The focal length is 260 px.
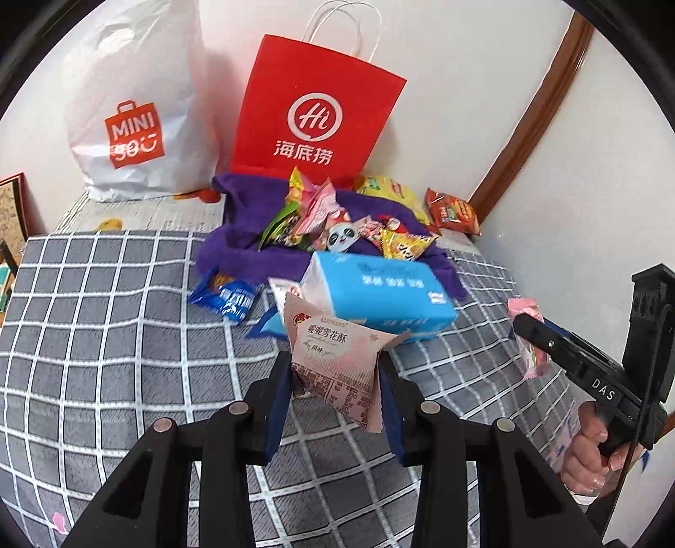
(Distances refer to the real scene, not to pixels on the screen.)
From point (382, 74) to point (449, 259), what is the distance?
36.0cm

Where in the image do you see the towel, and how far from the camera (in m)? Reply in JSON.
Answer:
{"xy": [241, 236], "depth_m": 0.287}

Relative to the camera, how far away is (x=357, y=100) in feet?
1.041

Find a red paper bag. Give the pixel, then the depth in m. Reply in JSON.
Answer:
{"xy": [312, 114], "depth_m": 0.326}

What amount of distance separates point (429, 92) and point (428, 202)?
30.0 centimetres

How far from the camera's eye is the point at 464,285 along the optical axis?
42.2cm

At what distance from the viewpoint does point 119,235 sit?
224mm

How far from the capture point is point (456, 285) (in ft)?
1.258

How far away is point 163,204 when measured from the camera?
1.014ft

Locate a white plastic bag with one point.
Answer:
(139,106)

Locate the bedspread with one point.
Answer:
(106, 304)

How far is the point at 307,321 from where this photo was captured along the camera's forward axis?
0.404 feet

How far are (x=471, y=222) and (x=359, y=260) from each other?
548 mm

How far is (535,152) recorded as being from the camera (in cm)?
48.7

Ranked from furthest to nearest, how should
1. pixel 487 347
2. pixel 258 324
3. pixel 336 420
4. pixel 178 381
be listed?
pixel 487 347 → pixel 258 324 → pixel 336 420 → pixel 178 381

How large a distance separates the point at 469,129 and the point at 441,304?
53.5 centimetres

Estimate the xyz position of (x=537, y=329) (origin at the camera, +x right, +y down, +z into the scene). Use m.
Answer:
(0.156, 0.027, 0.152)

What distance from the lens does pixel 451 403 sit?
9.71 inches

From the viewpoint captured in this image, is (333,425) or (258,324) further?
(258,324)

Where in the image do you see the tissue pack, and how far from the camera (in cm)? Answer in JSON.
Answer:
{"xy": [380, 295], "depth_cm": 24.2}

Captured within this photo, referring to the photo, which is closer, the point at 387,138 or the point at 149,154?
the point at 149,154

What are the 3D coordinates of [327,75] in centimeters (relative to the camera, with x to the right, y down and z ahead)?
(-0.9, -31.6, 27.7)
